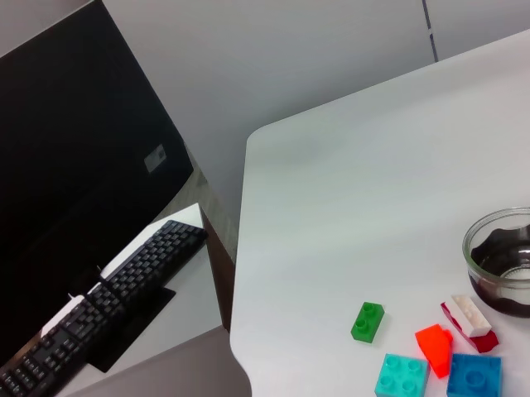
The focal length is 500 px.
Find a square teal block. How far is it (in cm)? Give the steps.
Pixel: (403, 375)
Edge pixels: (379, 374), (426, 382)
Apparent span = √((426 - 379)² + (382 - 374)²) = 48 px
Physical span ≈ 3.3 cm
Depth = focal length · physical span / apparent span = 500 · 3.3 / 48 = 34.4 cm
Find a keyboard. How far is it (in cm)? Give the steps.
Pixel: (37, 374)
Edge pixels: (85, 294), (115, 328)
Apparent span = √((115 - 85)² + (328 - 294)²) = 45 px
Physical span ≈ 7.7 cm
Depth = focal length · physical span / apparent span = 500 · 7.7 / 45 = 85.6 cm
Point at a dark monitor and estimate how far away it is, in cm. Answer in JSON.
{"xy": [94, 160], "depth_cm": 78.8}
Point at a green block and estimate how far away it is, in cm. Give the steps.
Pixel: (370, 314)
Edge pixels: (359, 340), (375, 304)
Apparent span = √((375 - 359)² + (340 - 304)²) = 39 px
Physical span ≈ 3.3 cm
Depth = focal length · physical span / apparent span = 500 · 3.3 / 39 = 42.3 cm
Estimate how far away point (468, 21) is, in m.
0.70
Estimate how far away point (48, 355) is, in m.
0.81
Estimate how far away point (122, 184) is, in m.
0.84
